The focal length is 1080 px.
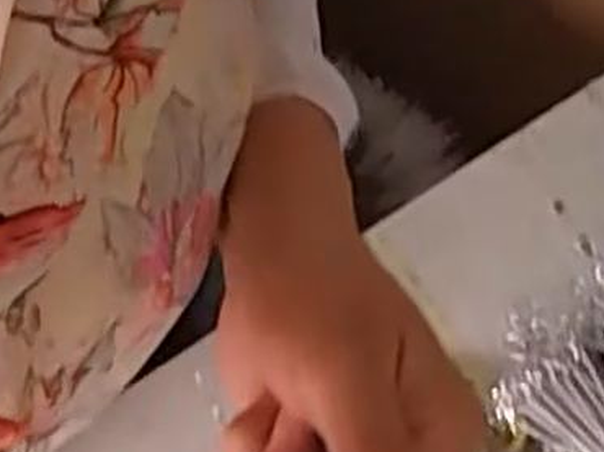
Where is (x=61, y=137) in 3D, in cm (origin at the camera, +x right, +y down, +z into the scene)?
(-5.9, -2.2, 26.2)

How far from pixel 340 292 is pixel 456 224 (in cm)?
19.6

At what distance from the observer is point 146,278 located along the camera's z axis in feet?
1.046

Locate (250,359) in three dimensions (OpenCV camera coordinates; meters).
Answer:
(-0.015, 0.039, 0.314)

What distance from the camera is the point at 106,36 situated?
26.8cm

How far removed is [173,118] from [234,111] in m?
0.029

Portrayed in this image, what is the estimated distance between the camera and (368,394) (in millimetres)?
280

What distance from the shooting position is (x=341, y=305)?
0.295 metres

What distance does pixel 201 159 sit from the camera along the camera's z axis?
322 millimetres

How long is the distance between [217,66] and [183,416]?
0.578ft

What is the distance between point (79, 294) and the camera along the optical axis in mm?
298

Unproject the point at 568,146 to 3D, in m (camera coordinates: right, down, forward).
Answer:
(0.115, -0.034, 0.500)

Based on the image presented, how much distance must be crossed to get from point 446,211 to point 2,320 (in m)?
0.266

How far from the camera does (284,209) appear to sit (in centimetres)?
32.2

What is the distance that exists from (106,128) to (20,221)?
0.032m

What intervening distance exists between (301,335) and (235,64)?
9.0 cm

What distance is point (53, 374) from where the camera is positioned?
30.4 cm

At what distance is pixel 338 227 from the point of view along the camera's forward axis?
0.324m
